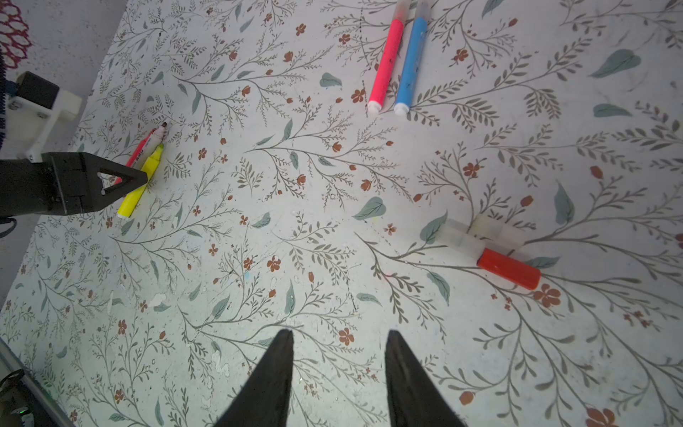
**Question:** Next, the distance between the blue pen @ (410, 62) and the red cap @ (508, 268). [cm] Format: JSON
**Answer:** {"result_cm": 19.9}

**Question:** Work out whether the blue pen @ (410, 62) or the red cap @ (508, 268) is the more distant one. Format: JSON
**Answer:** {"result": "blue pen"}

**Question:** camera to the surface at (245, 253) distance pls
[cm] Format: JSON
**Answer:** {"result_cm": 28.1}

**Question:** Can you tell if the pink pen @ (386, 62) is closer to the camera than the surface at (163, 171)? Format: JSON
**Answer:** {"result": true}

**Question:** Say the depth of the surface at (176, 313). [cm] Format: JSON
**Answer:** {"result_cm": 30.0}

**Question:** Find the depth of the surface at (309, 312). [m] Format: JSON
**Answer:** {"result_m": 0.240}

